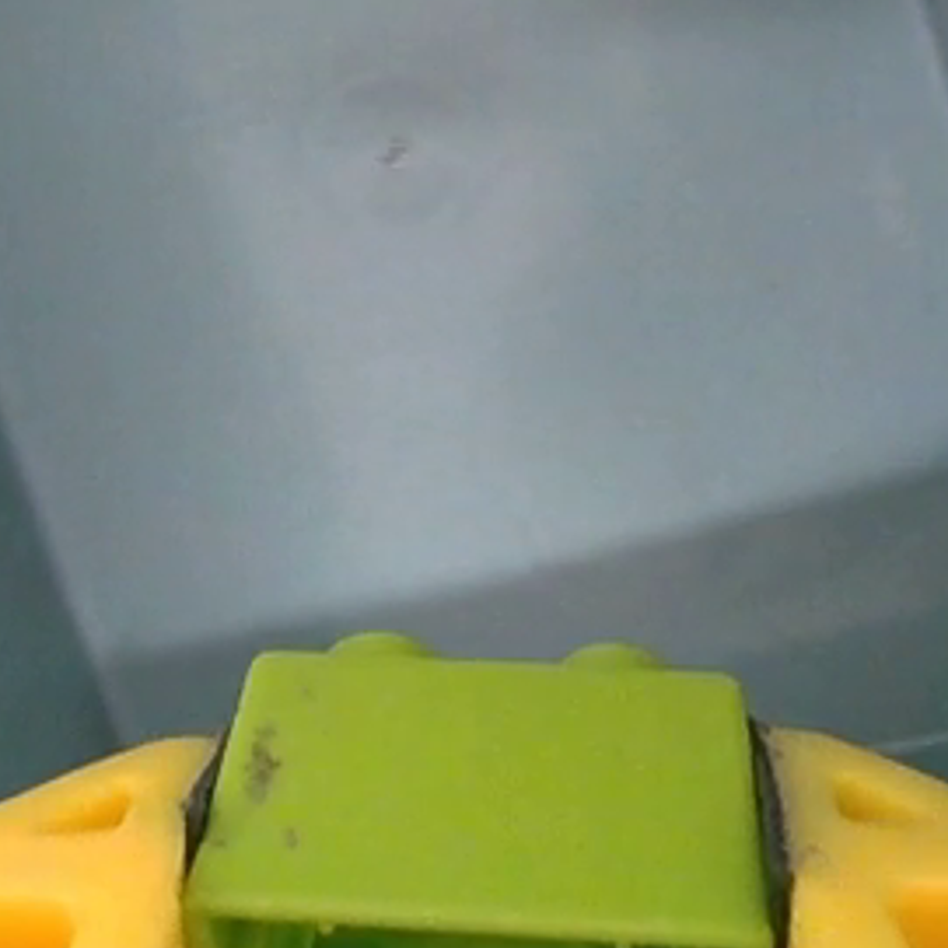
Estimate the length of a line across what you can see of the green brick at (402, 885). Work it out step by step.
Real size ≈ 3.1 cm
Edge pixels: (190, 885), (764, 885)
Apparent size = 764 - 190 = 574 px
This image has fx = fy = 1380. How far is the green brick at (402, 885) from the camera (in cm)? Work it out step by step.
Depth = focal length × real size / apparent size = 1380 × 3.1 / 574 = 7.5 cm
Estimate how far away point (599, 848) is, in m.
0.073
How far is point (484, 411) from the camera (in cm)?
17.3
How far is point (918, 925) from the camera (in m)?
0.069
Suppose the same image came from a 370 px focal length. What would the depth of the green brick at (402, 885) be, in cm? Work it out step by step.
Depth = focal length × real size / apparent size = 370 × 3.1 / 574 = 2.0 cm
